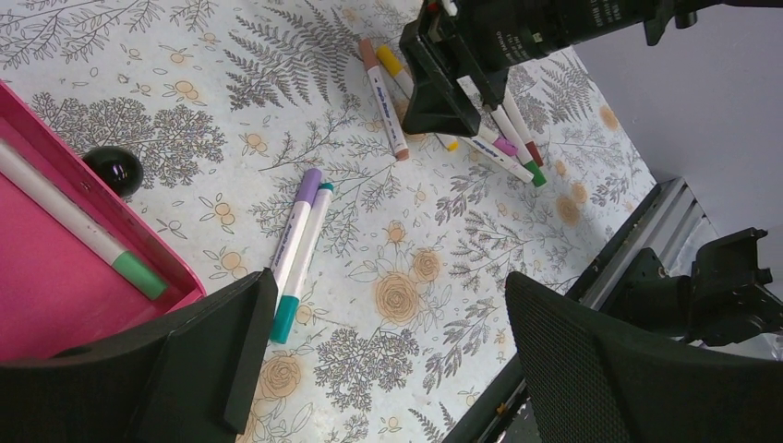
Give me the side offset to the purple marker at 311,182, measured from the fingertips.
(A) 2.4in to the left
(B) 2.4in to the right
(A) 2.4in to the left
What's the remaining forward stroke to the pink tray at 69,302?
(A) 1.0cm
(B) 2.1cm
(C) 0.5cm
(B) 2.1cm
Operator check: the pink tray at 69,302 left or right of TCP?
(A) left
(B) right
(A) left
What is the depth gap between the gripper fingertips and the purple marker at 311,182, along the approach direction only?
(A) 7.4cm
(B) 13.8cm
(B) 13.8cm
